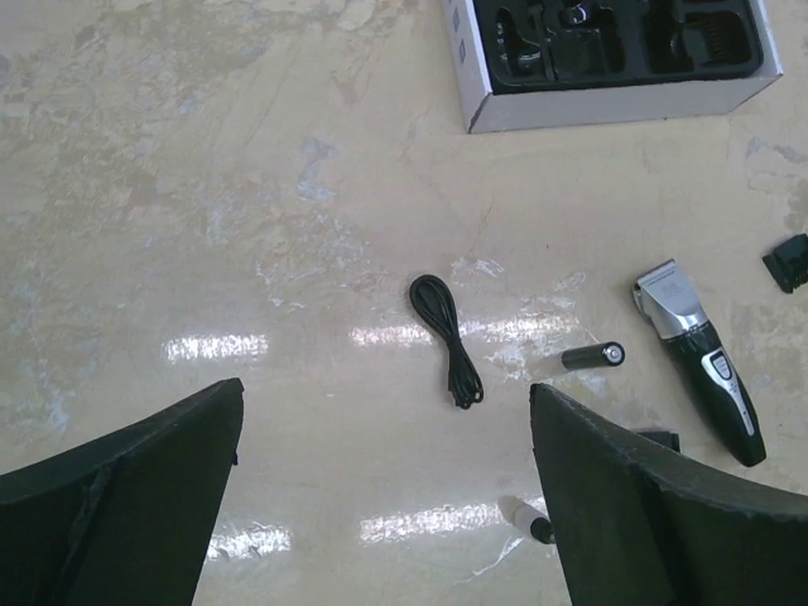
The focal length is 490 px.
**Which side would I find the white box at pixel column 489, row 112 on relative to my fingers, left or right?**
Hmm, right.

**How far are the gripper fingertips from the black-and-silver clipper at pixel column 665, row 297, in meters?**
approx 0.337 m

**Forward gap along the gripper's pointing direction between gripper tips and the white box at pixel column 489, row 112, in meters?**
0.309 m forward.

